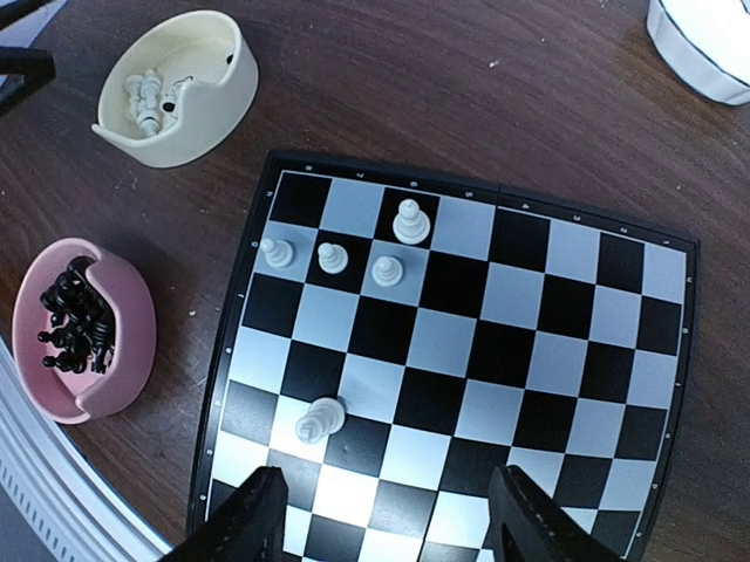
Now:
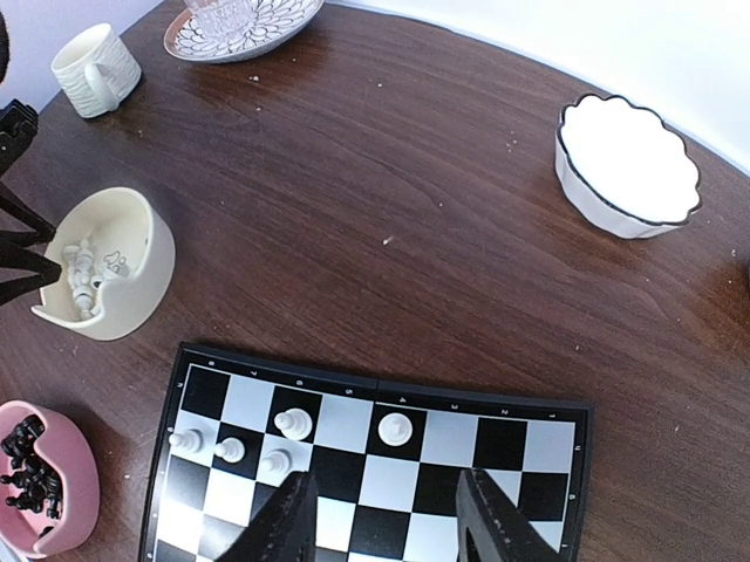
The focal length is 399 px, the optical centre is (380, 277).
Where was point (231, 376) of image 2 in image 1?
[333, 180]
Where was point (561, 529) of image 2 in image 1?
[676, 365]
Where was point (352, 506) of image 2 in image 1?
[472, 321]
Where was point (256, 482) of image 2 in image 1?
[360, 297]
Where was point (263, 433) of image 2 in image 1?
[370, 239]
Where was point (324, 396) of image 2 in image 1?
[441, 198]
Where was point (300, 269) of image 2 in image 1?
[404, 83]
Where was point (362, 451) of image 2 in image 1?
[485, 258]
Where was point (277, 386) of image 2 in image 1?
[387, 188]
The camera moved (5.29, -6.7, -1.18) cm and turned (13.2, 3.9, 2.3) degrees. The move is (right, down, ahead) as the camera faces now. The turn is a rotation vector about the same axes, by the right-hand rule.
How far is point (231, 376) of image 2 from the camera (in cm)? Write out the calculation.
In image 1: (333, 180)
Lens distortion: too large to triangulate
Depth by eye ≈ 24.2 cm
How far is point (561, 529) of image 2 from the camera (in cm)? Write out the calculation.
In image 1: (676, 365)
Lens distortion: too large to triangulate
Depth by eye ≈ 19.3 cm
